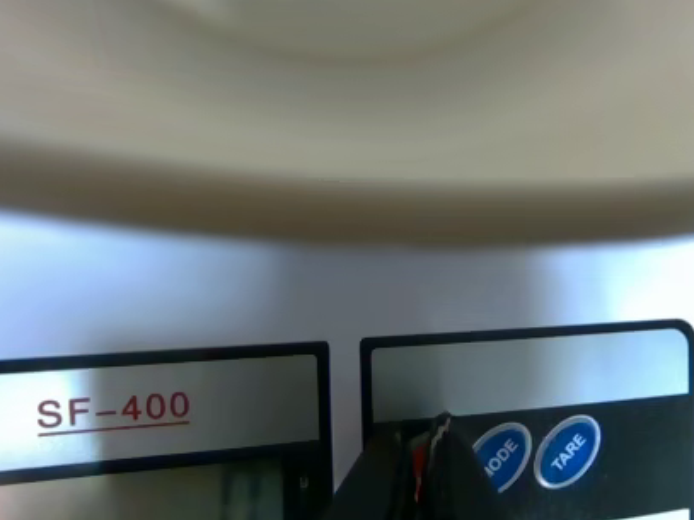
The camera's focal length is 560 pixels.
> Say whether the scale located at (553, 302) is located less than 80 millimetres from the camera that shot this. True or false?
false
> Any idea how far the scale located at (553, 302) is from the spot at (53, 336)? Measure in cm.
8.5 centimetres
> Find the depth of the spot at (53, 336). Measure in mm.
93 millimetres
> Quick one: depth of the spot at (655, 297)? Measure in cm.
10.3 centimetres
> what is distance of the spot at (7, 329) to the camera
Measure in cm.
9.2 centimetres
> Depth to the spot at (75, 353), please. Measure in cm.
9.3 centimetres
